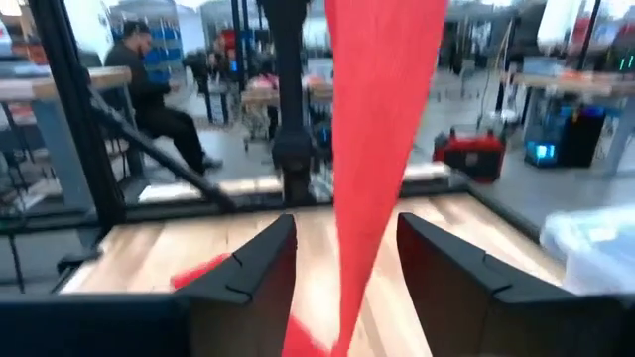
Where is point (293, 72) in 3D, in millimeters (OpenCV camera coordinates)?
(-40, -179, 550)

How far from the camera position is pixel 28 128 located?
156.8 centimetres

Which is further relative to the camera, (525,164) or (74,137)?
(525,164)

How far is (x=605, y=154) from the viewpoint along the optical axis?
2.687 meters

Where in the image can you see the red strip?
(381, 129)

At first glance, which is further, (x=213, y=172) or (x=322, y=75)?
(x=213, y=172)

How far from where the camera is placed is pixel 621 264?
0.734 ft

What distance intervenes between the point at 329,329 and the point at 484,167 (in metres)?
2.494

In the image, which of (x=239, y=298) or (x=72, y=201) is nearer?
(x=239, y=298)

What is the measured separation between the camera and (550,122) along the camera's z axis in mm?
2844

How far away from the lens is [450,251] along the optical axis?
2.98 inches

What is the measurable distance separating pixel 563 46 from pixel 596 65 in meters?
0.377

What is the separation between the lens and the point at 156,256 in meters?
0.523

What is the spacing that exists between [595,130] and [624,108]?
0.225 metres

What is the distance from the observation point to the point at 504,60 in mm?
3392

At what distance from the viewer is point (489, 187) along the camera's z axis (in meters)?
2.452

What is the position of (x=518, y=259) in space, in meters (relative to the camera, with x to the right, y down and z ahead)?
(0.301, 0.122, 0.476)

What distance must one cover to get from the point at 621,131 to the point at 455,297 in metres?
3.500
